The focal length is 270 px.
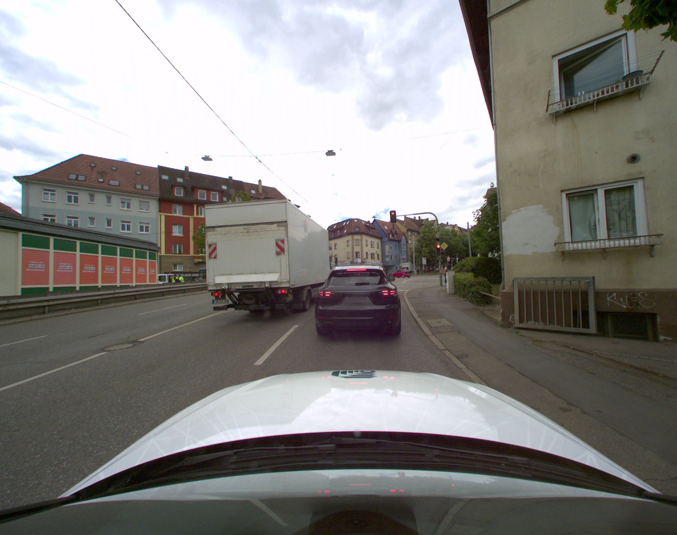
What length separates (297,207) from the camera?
28.8 ft

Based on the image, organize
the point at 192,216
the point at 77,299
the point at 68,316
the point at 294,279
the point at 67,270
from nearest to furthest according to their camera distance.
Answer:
the point at 294,279, the point at 68,316, the point at 77,299, the point at 67,270, the point at 192,216

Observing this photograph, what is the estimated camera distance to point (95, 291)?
499 inches

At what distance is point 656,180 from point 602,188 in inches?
28.9

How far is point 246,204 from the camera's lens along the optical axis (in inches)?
304

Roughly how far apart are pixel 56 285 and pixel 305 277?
12.3m

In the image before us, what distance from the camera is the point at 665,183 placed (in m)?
4.66

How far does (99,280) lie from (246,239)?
12.7m

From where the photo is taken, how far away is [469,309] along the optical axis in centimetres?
821

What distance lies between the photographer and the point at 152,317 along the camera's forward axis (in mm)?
9641

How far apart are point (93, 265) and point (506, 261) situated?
18.9 meters

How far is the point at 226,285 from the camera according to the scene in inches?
305

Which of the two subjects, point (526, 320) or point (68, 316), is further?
point (68, 316)

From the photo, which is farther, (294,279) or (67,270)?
(67,270)

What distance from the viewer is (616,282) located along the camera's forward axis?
5021 mm

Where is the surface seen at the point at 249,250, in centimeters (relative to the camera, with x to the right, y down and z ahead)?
(-250, -48, 766)

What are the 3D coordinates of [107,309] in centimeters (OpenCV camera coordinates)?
(-1026, 184, 1237)

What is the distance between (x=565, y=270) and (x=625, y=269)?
92 cm

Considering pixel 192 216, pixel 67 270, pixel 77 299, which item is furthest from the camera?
pixel 192 216

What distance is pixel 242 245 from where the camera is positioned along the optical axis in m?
7.67

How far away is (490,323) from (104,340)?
9.08 metres

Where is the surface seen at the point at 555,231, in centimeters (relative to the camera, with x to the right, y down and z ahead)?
(474, -77, 562)
